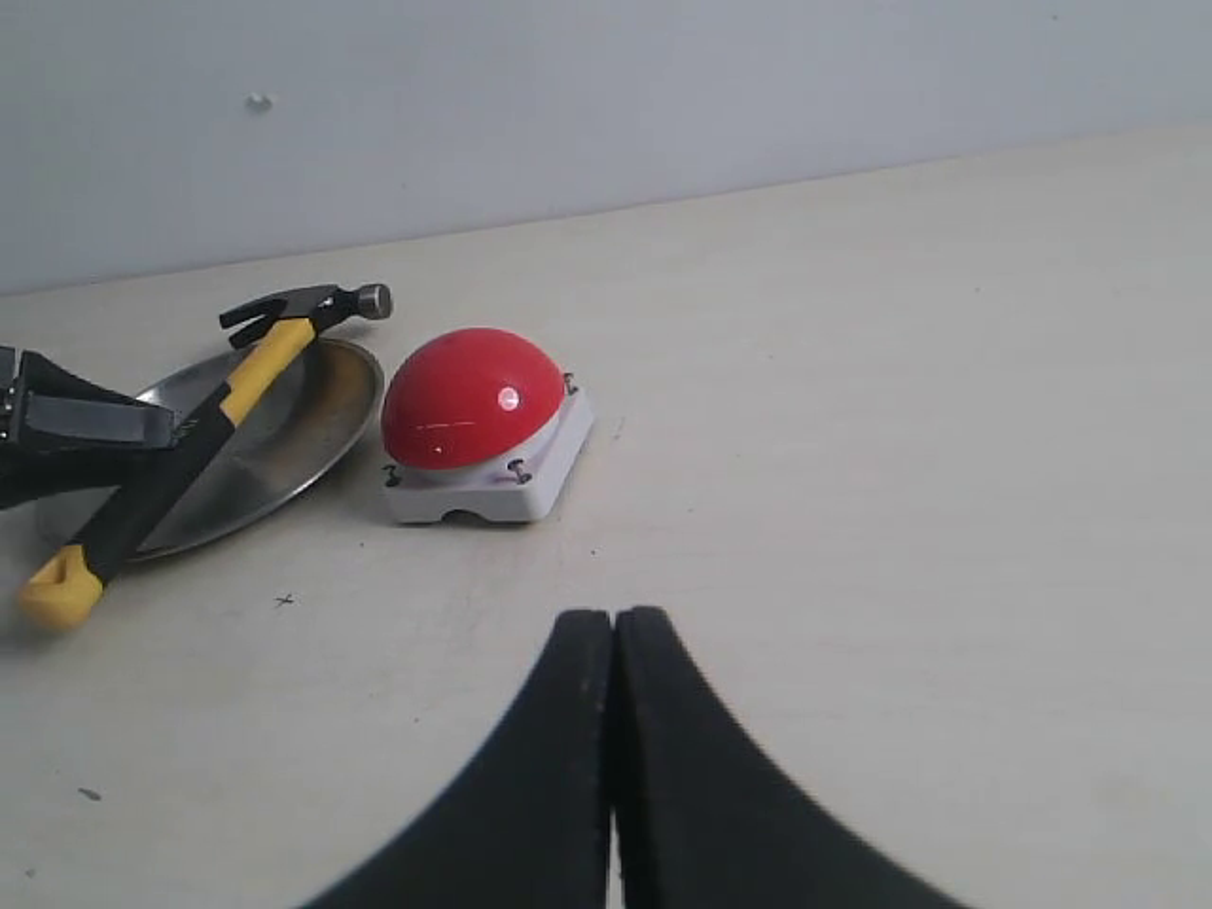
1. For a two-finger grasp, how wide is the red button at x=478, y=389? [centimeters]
8.9 centimeters
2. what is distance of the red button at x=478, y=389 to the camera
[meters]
0.436 meters
